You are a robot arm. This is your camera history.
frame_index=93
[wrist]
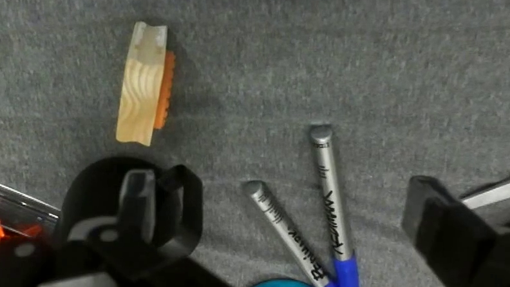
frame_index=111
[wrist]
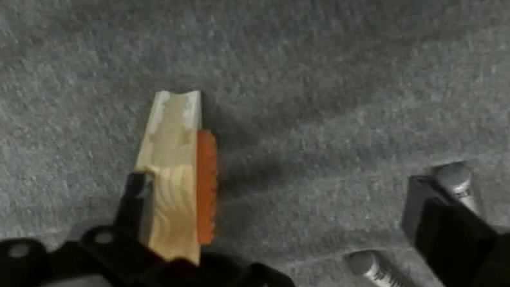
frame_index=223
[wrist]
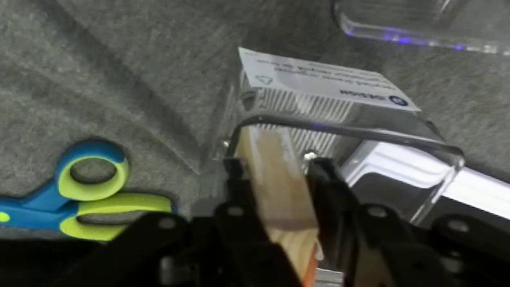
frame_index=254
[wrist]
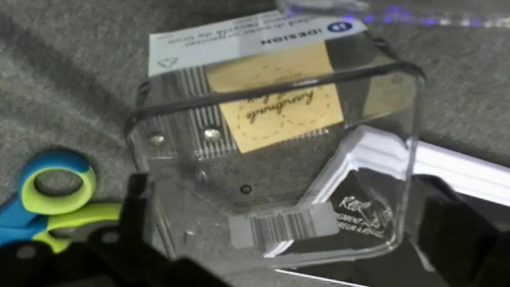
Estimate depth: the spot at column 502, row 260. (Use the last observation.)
roughly 108 mm
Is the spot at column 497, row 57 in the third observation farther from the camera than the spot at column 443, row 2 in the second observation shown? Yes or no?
yes
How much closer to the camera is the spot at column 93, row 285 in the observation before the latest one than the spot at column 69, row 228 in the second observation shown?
133 mm
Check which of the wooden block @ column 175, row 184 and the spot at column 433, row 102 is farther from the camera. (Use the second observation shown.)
the spot at column 433, row 102
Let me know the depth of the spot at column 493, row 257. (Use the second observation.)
roughly 111 mm
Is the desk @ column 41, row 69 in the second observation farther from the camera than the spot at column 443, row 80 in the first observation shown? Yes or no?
no
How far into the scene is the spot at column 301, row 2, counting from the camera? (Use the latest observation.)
roughly 217 mm
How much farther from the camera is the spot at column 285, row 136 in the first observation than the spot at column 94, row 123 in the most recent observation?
76 mm
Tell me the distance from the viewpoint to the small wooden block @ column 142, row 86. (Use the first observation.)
roughly 240 mm
